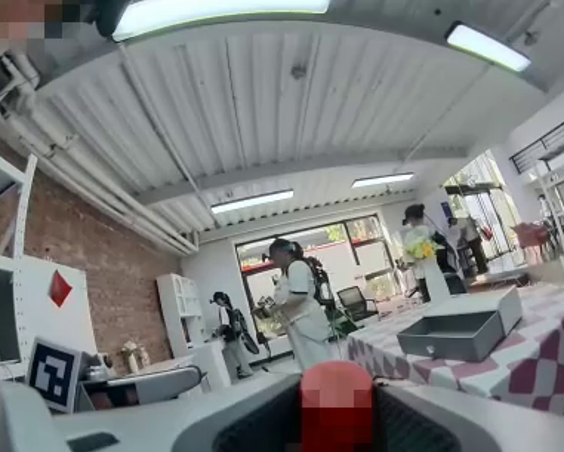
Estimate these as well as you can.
Quick one: depth of point (276, 159)? Tell me briefly.
Answer: Roughly 10.5 ft from the viewpoint.
How much extra distance from the camera does point (224, 268) have compared with the box at (464, 328)? Tell me briefly.
Answer: 14.2 ft more distance.
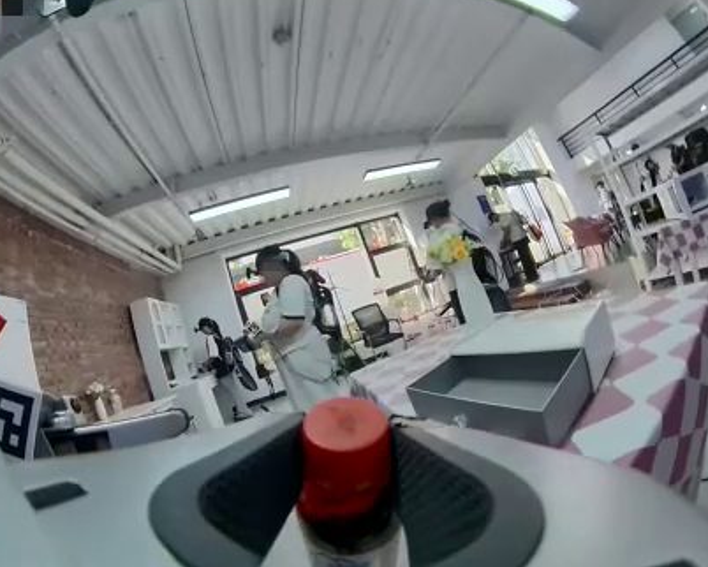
Quick one: depth of the box at (529, 382)? Tell me briefly.
Answer: Roughly 1.2 ft from the viewpoint.
How much extra distance from the camera does point (414, 338) have compared with point (504, 66)? Tell me briefly.
Answer: 7.1 ft more distance.
